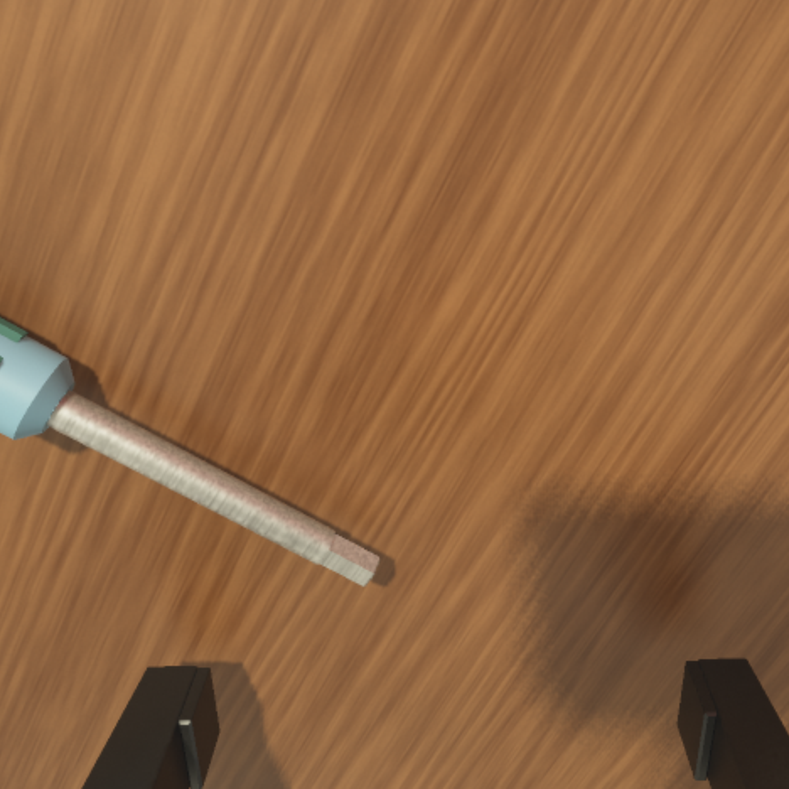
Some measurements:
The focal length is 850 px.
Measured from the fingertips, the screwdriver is 0.093 m away.
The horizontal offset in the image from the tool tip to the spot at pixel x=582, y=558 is 0.027 m right.
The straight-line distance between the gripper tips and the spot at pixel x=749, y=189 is 0.109 m.
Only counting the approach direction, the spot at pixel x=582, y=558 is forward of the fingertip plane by 0.014 m.
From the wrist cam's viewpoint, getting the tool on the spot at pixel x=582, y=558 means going up.
